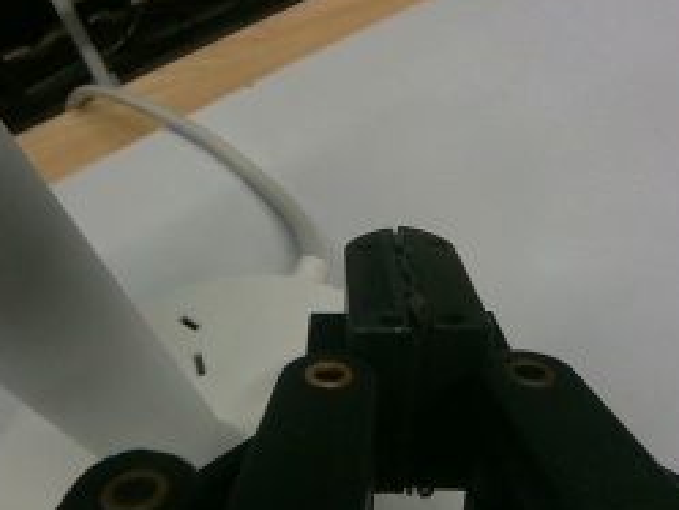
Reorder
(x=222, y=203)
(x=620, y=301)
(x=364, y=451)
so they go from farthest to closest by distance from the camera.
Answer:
(x=222, y=203)
(x=620, y=301)
(x=364, y=451)

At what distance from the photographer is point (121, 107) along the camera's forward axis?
0.335 metres

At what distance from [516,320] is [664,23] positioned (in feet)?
0.569

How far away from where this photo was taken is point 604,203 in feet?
0.655

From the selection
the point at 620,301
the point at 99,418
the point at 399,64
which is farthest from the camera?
the point at 399,64

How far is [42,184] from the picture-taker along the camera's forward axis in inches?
2.99

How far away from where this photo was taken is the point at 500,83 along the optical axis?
0.255m

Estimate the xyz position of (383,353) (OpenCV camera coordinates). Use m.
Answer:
(0.005, 0.012, 0.075)

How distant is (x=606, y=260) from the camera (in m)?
0.184

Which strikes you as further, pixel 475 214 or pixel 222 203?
pixel 222 203

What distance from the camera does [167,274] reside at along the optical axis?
21.8 centimetres

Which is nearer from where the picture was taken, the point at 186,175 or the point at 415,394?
the point at 415,394

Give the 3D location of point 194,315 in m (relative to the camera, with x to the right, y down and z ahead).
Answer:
(-0.039, 0.016, 0.161)

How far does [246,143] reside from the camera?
0.860 ft

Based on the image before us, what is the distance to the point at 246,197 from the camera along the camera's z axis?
237 mm

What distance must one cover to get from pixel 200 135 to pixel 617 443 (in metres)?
0.239

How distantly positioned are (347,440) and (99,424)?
0.180ft

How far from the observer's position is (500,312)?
0.179 m

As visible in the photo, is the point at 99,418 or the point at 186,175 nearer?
the point at 99,418

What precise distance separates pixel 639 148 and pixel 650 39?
7.3 cm

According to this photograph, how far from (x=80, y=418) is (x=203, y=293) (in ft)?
0.247

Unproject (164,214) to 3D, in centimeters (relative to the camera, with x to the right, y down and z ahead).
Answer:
(-7.1, -1.7, 24.1)

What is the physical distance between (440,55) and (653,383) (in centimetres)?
18.0
